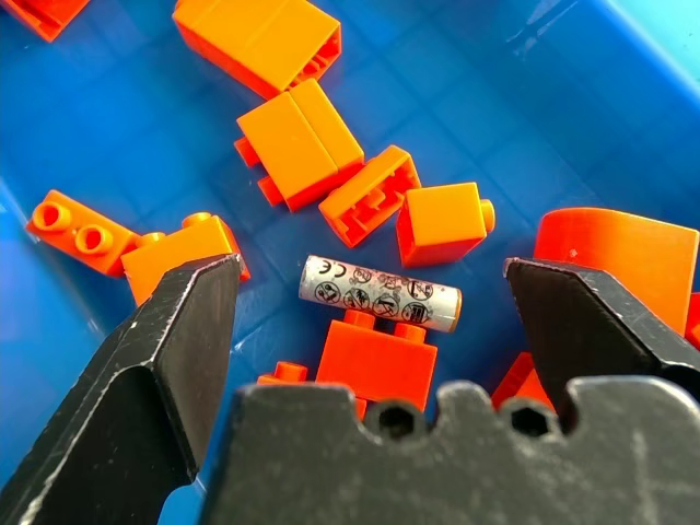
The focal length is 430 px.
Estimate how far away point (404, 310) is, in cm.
12.6
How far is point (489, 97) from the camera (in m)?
0.160
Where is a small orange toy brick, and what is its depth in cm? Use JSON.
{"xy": [67, 224], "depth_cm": 13.2}
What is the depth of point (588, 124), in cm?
15.5
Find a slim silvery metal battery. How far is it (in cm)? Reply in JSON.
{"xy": [334, 283], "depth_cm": 12.6}
